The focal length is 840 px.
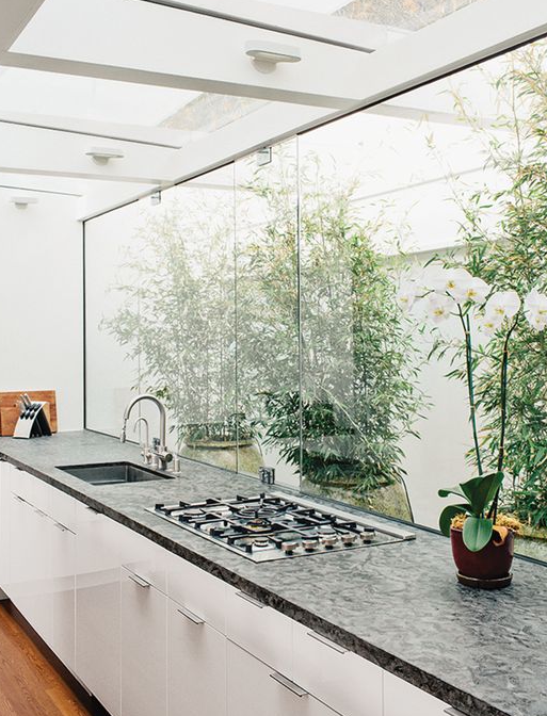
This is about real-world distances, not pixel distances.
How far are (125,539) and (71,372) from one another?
2.84 metres

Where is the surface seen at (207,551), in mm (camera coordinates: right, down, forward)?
(-185, 542, 2356)

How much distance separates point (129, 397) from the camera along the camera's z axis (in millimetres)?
4910

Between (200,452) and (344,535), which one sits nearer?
(344,535)

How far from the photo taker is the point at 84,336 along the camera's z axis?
562 centimetres

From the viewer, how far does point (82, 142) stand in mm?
4168

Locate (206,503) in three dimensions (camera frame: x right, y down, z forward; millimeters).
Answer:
(-240, 520, 3006)

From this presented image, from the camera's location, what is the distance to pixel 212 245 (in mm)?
4005

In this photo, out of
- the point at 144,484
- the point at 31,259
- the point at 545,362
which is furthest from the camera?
the point at 31,259

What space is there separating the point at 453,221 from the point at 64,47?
4.06ft

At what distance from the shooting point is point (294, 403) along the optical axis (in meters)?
3.43

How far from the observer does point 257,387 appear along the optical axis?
3.68 meters

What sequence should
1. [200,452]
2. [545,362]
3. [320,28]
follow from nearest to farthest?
[545,362]
[320,28]
[200,452]

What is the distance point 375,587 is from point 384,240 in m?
1.28

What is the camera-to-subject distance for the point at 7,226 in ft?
17.5

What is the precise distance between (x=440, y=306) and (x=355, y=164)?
39.6 inches

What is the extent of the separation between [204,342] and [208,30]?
174 cm

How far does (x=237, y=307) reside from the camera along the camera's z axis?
12.5 ft

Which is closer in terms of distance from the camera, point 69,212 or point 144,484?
point 144,484

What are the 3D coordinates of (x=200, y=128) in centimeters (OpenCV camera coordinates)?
(-33, -106, 391)

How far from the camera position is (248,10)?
2585mm

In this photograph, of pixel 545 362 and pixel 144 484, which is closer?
pixel 545 362

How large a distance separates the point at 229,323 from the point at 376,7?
164cm
